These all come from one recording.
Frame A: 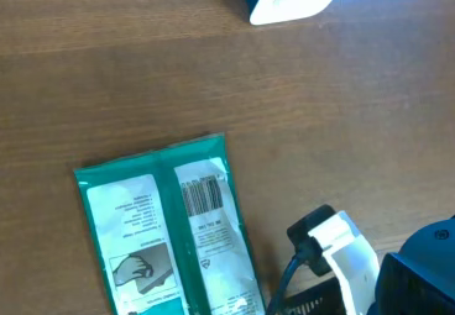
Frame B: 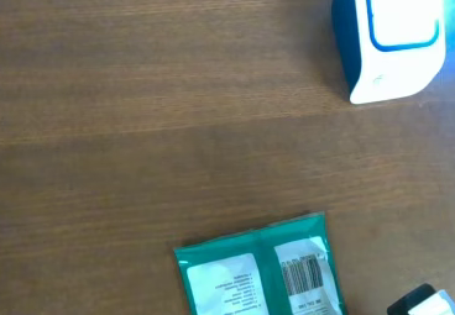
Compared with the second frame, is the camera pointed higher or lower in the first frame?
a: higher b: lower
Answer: b
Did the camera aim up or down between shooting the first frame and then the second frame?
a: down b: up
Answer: b
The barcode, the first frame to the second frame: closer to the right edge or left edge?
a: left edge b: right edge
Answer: b
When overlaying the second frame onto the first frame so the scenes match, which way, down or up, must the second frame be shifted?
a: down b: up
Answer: b
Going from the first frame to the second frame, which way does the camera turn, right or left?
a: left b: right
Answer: a
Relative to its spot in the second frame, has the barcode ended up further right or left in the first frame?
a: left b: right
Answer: a
